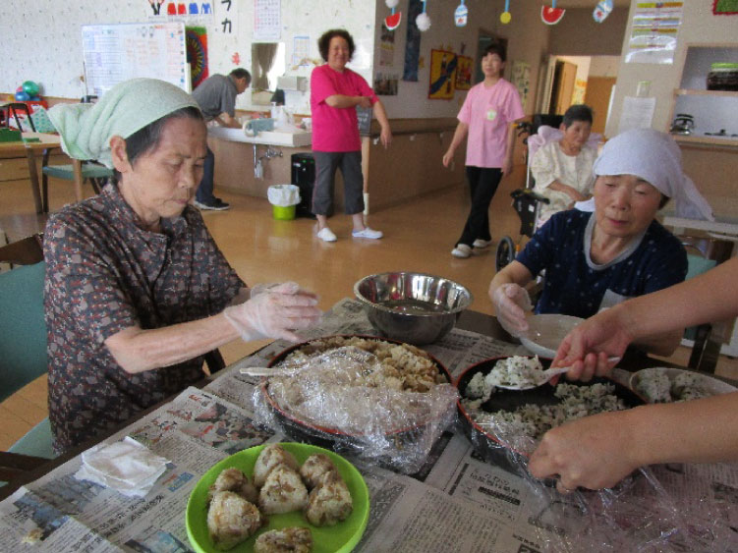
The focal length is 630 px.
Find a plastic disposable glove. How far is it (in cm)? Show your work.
Pixel: (275, 313)
Edge pixels: (228, 321), (316, 304)
Span in the image = √((316 - 228)² + (321 - 304)²) = 90 px
Real span ≈ 17.2 cm
Distance from the camera = focal length × real span / span in the image = 630 × 17.2 / 90 = 120.4 cm
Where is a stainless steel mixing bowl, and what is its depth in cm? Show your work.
Pixel: (412, 304)
Edge pixels: (357, 298), (465, 308)
Span in the image = √((465 - 357)² + (308 - 298)²) = 108 px
Real span ≈ 27.0 cm
Distance from the camera = focal length × real span / span in the image = 630 × 27.0 / 108 = 157.5 cm
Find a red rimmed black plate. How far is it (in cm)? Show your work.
Pixel: (327, 432)
Edge pixels: (270, 409), (451, 381)
Span in the image = √((451 - 270)² + (409 - 381)²) = 183 px
Real span ≈ 30.2 cm
Distance from the camera = focal length × real span / span in the image = 630 × 30.2 / 183 = 104.0 cm
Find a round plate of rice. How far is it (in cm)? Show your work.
Pixel: (527, 409)
Edge pixels: (460, 418), (643, 399)
Span in the image = √((643 - 460)² + (418 - 399)²) = 184 px
Real span ≈ 33.9 cm
Distance from the camera = focal length × real span / span in the image = 630 × 33.9 / 184 = 116.1 cm
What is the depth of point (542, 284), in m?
1.894
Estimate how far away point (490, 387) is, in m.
1.200
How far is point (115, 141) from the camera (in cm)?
126.0
